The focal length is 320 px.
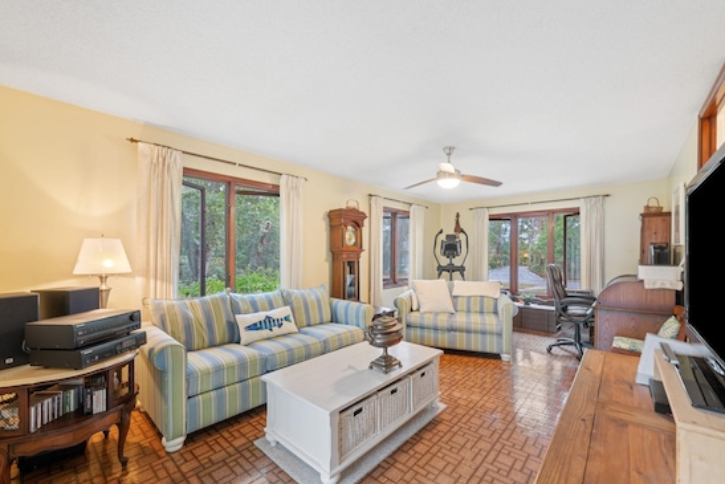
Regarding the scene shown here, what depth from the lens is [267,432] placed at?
1.99 meters

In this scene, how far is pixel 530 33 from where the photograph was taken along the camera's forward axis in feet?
5.06

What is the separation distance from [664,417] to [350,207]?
3.62m

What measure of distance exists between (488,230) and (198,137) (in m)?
5.08

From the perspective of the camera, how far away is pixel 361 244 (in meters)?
4.43

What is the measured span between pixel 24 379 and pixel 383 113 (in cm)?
255

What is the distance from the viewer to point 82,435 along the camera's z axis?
1613 millimetres

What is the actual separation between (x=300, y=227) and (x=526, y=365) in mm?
2932

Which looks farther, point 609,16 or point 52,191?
point 52,191

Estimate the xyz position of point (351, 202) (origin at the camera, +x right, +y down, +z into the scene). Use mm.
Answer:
(-149, -572, 4636)

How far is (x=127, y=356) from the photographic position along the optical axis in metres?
1.78

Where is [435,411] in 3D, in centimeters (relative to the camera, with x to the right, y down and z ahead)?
(55, 127, 234)

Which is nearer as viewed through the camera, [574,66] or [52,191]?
[574,66]

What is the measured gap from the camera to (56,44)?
1.72 m

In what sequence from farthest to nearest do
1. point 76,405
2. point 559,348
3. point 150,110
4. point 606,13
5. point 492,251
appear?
point 492,251 > point 559,348 > point 150,110 > point 76,405 > point 606,13

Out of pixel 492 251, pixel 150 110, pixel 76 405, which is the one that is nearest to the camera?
pixel 76 405

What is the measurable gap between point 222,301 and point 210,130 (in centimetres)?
154

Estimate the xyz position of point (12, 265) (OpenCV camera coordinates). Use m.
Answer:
(-2.38, 0.17, 2.17)

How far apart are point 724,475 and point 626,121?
2.77 metres

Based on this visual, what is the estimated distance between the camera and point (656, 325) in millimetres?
2636

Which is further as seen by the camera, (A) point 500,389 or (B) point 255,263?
(B) point 255,263

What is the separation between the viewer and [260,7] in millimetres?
1421

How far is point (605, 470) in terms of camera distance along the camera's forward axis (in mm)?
758
